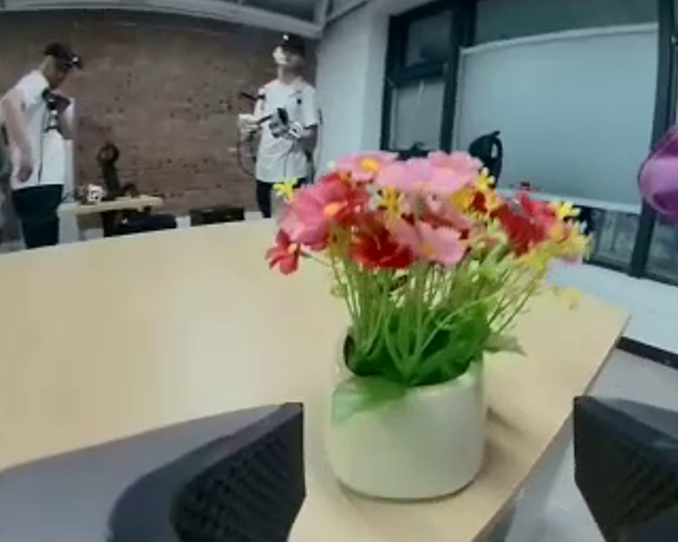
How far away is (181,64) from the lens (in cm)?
306.3

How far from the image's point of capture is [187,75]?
10.247 feet

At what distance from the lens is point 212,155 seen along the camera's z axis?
11.475 ft

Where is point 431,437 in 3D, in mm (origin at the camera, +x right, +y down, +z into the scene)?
(51, 103, 179)

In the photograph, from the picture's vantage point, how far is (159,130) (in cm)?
317.7

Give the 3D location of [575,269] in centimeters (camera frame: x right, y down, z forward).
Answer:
(156.8, 1.1, 176.0)

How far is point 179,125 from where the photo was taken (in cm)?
325.2

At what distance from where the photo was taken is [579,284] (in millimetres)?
1745

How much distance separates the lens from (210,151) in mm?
3475

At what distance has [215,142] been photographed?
11.380ft

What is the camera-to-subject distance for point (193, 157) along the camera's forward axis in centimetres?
341.9
